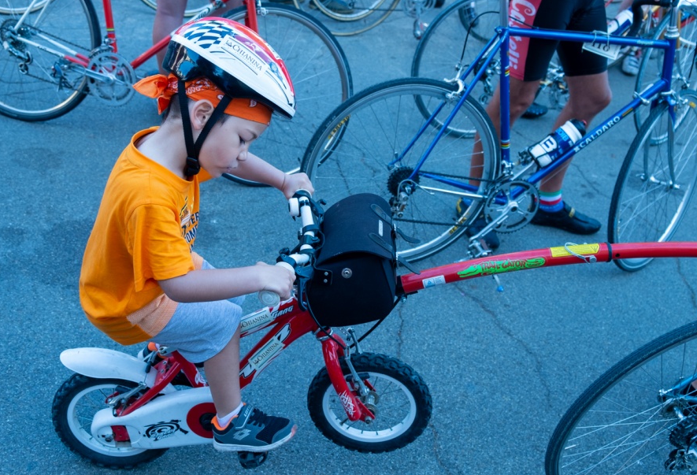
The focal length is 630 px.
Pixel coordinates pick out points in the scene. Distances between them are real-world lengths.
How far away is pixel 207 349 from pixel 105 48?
2562 millimetres

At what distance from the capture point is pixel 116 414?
84.5 inches

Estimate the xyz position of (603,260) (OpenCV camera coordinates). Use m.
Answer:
(0.75, 0.07, 1.87)

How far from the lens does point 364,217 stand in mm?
1806

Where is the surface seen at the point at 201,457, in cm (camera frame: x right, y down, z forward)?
(-56, 84, 238)

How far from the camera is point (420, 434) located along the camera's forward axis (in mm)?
2326

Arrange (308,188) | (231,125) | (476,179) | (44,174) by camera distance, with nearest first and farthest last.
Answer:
(231,125), (308,188), (476,179), (44,174)

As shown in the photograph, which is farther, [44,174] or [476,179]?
[44,174]

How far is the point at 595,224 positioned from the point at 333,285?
263cm

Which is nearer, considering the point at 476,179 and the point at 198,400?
the point at 198,400

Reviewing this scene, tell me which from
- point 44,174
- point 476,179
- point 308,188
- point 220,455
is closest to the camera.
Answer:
point 308,188

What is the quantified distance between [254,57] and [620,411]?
6.29 feet

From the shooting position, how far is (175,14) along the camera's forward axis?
12.8ft

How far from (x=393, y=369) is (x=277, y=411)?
2.29ft

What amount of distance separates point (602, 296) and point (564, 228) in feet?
1.98

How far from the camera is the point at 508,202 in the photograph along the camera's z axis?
320cm

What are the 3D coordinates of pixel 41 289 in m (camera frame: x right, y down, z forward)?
(-1.47, 0.25, 2.97)

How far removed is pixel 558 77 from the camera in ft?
16.1

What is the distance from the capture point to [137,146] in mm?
1740

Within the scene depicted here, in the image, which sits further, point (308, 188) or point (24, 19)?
point (24, 19)

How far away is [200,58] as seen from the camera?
5.19ft

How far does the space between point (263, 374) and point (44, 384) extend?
896mm

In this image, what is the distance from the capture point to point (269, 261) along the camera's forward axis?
3.34 meters
